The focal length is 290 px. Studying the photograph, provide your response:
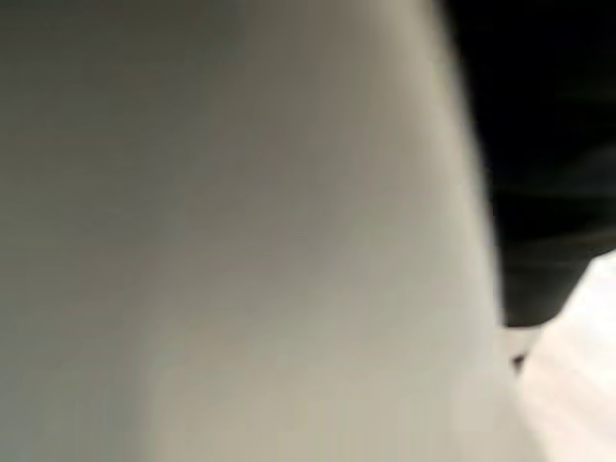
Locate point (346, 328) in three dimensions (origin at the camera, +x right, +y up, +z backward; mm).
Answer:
(9, -25, -83)

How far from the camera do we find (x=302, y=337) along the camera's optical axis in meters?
0.076

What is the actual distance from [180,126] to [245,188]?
0.073ft

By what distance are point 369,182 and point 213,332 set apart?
0.192 ft

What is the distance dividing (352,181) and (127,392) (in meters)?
0.081

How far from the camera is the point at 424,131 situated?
6.2 cm

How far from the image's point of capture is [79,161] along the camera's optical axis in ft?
0.236

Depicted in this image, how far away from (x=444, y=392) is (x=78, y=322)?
8.9 cm

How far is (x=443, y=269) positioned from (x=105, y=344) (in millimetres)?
85

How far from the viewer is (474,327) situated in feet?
0.220

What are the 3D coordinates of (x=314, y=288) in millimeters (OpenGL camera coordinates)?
(-1, -14, -81)

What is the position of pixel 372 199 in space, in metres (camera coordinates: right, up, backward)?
(0.016, 0.012, -0.084)

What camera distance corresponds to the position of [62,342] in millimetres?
72

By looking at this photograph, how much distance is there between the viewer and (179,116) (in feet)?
0.244

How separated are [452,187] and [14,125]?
10.1 centimetres

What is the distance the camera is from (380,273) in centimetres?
8.6

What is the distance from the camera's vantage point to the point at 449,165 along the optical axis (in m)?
0.063

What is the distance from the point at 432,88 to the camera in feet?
0.200
